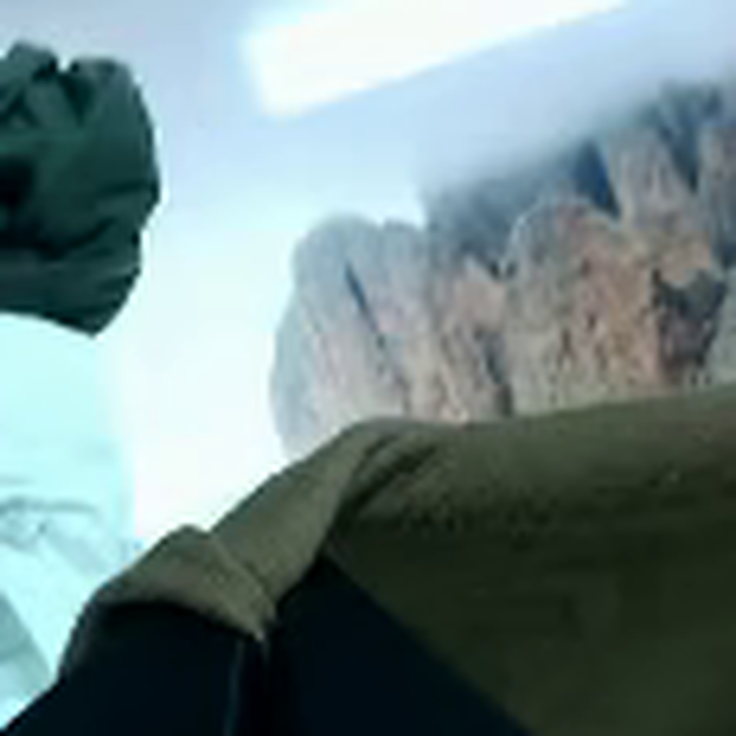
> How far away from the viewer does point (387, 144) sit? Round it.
36 inches
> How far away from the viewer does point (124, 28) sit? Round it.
39 inches
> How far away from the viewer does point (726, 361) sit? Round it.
32 inches
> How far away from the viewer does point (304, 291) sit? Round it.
34 inches
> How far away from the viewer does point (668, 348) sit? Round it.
32 inches
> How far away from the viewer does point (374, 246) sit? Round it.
35 inches
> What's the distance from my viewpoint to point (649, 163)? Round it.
35 inches
